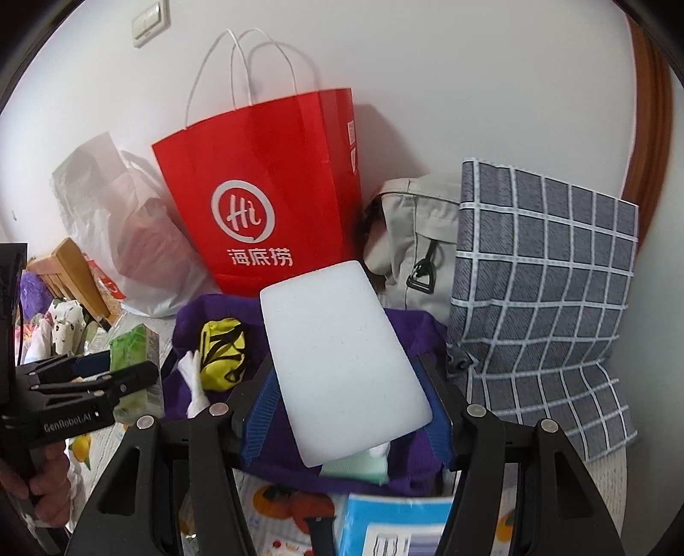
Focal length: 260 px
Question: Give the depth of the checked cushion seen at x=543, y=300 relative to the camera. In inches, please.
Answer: 8.2

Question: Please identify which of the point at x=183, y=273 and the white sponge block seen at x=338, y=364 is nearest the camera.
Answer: white sponge block seen at x=338, y=364

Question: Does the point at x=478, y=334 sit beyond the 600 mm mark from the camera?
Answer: No

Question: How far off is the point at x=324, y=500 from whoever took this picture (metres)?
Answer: 0.194

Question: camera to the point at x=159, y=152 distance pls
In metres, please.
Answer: 0.227

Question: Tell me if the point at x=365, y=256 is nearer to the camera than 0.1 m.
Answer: No

